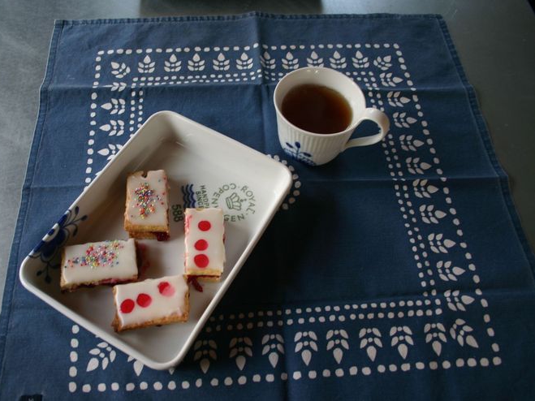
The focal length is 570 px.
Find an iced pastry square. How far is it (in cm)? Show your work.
Position in the image: (98, 264)
Edge pixels: (60, 271), (135, 257)
Size in pixels = √((135 − 60)² + (271 − 257)²) = 76 px
Physical size ≈ 6.9 cm
Distance from the camera = focal length × physical size / size in pixels = 570 × 6.9 / 76 = 51.8 cm
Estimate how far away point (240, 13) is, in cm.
72.2
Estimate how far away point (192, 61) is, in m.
0.675
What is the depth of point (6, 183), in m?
0.603
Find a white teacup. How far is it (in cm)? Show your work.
Position in the image: (325, 142)
Edge pixels: (276, 113), (388, 124)
Size in pixels = √((388 − 276)² + (124 − 113)²) = 113 px
Physical size ≈ 11.4 cm
Distance from the camera = focal length × physical size / size in pixels = 570 × 11.4 / 113 = 57.5 cm
